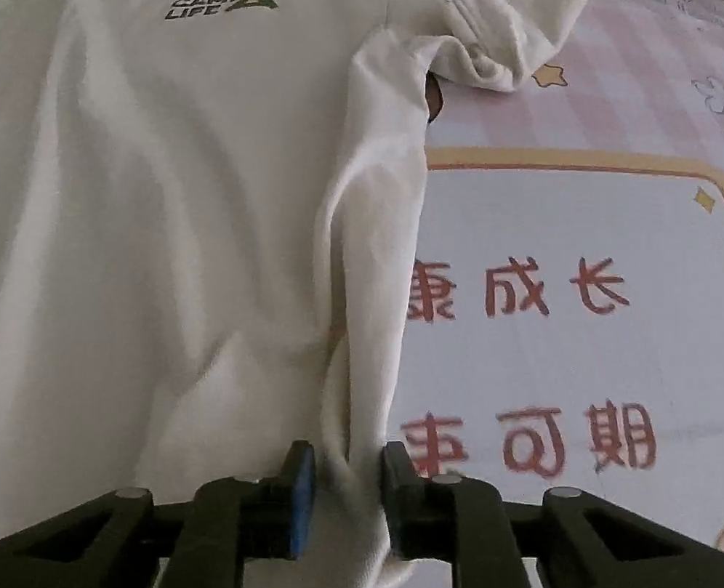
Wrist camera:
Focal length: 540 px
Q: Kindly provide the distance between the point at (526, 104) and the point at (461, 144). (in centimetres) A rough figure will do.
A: 5 cm
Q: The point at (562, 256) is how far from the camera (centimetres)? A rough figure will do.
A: 22 cm
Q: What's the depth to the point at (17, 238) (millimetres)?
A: 229 mm
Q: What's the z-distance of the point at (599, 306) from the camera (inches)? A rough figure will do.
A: 8 in
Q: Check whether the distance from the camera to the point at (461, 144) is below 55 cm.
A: yes
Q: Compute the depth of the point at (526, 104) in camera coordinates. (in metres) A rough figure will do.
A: 0.26 m
